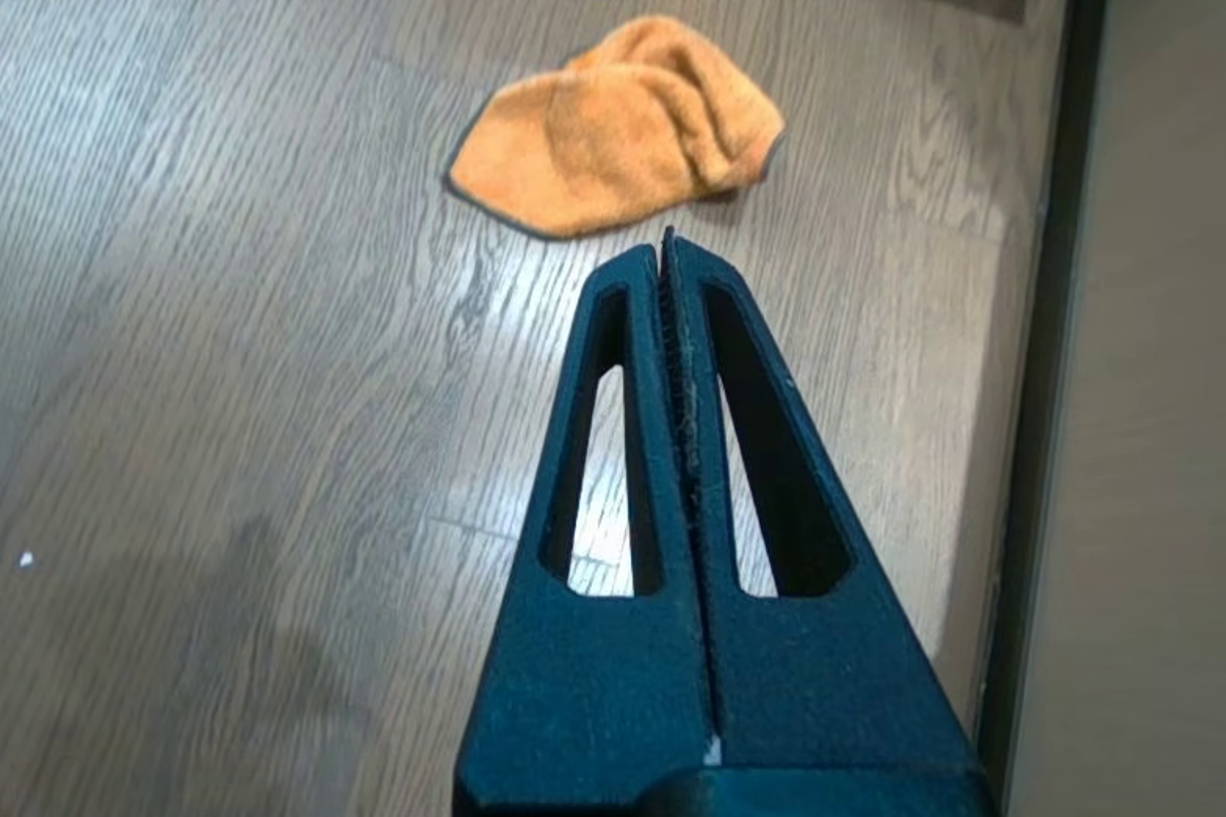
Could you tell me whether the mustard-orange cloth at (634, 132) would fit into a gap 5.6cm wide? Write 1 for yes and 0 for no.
0
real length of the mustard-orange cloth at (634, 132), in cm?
22.1
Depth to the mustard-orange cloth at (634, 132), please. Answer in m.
0.690
